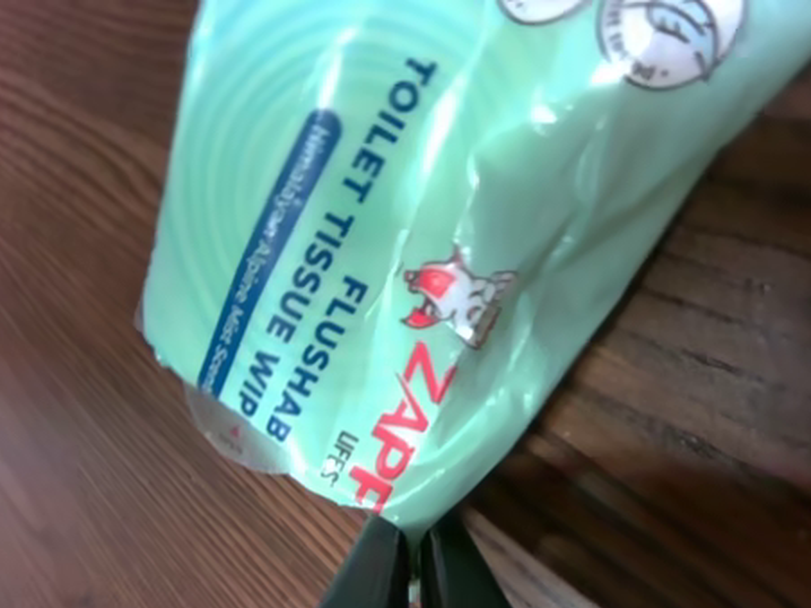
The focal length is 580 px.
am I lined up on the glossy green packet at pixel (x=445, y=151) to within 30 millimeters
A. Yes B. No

B. No

